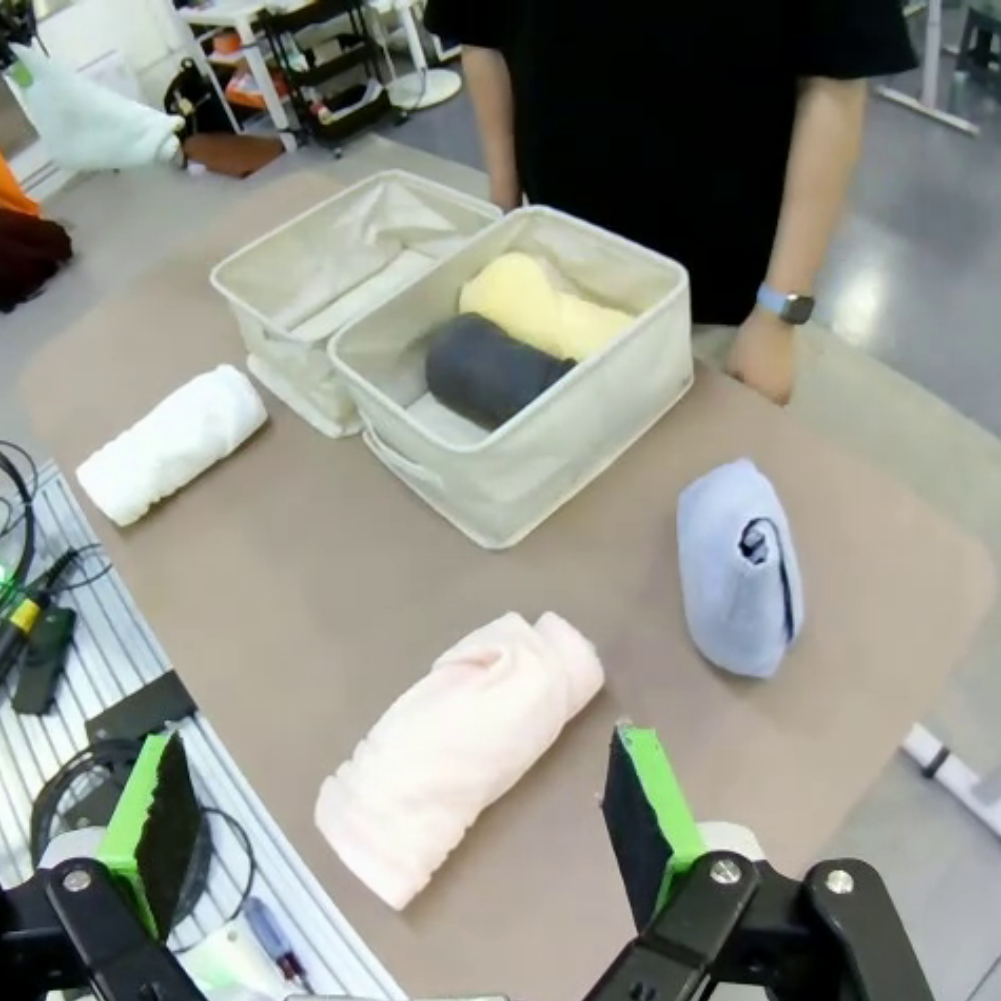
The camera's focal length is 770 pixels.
Report the depth value at the white roll seen at <203, 420>. Round it. roughly 79 centimeters
What's the span of the white roll seen at <203, 420> along its longest direction? Round it. roughly 21 centimeters
